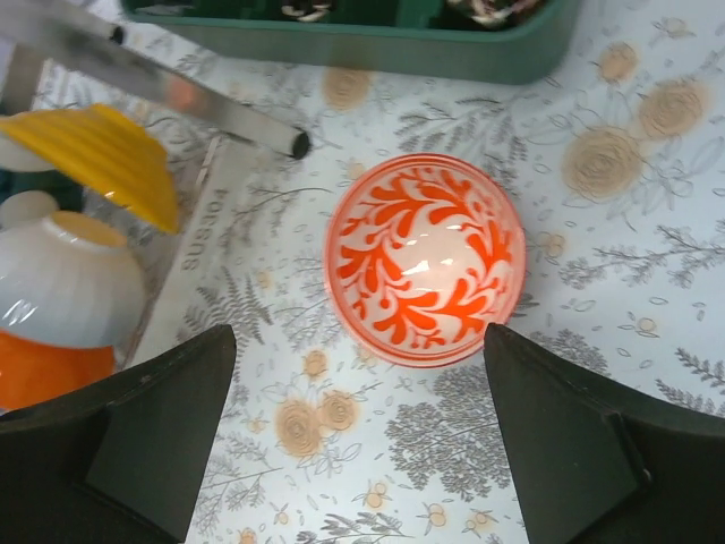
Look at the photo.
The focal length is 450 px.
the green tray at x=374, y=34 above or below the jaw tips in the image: above
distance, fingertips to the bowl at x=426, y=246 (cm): 14.7
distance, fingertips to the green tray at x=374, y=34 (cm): 15.6
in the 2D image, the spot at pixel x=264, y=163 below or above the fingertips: above
